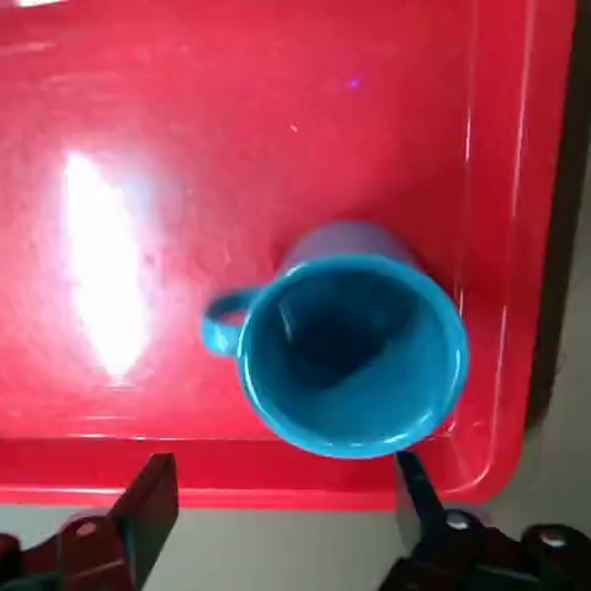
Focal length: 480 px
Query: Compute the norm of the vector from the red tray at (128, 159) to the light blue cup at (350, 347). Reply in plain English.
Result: 13.0 cm or so.
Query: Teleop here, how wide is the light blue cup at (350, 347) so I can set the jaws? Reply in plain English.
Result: I'd say 7.9 cm.
